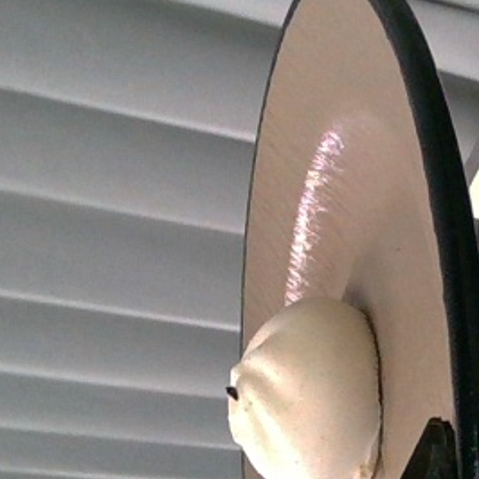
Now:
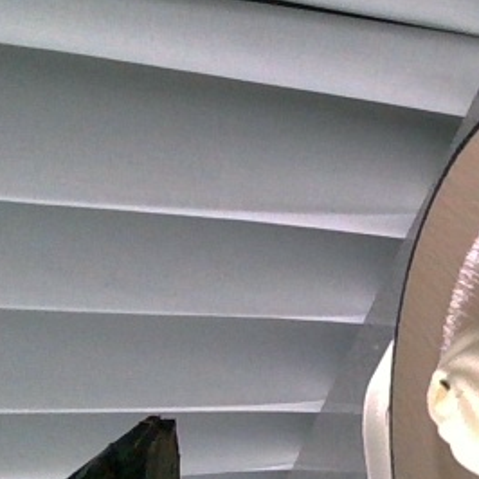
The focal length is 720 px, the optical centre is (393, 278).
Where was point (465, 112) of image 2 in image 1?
out of view
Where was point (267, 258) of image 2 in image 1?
hidden
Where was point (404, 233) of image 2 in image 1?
hidden
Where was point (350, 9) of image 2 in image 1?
out of view
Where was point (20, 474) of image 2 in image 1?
[120, 380]
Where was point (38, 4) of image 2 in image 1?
out of view
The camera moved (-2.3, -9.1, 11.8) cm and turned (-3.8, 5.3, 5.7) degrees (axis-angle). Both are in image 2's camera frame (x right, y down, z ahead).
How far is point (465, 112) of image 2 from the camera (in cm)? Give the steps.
In image 1: out of view, so can't triangulate
Depth ≈ 40.4 cm
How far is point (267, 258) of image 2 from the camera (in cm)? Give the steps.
In image 1: hidden, so can't triangulate
Depth ≈ 52.4 cm
